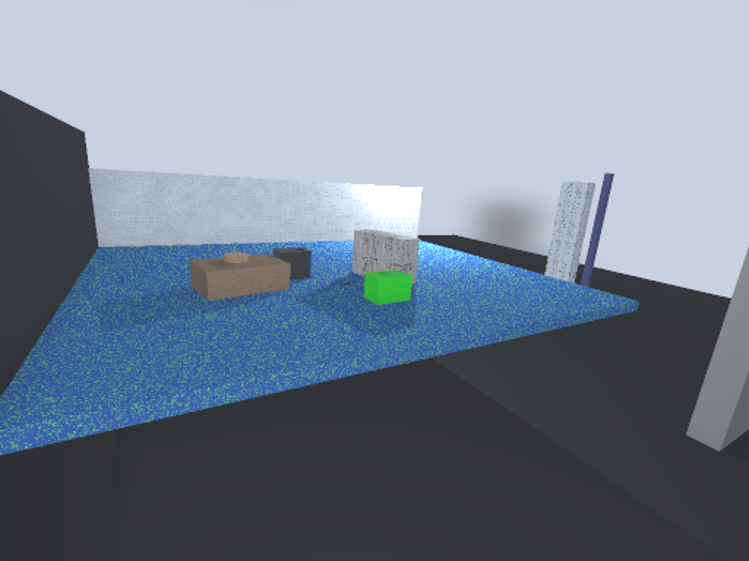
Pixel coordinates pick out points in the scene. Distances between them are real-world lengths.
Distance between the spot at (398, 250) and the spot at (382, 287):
17.9 cm
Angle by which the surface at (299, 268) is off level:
90 degrees
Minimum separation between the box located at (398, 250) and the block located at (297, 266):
14.3 cm
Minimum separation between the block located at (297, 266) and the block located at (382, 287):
21.2 cm
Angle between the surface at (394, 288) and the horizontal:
90 degrees
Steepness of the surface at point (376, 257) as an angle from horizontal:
90 degrees
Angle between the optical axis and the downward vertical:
75 degrees
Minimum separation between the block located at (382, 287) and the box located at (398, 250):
5.9 cm
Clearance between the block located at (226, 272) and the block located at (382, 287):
19.0 cm
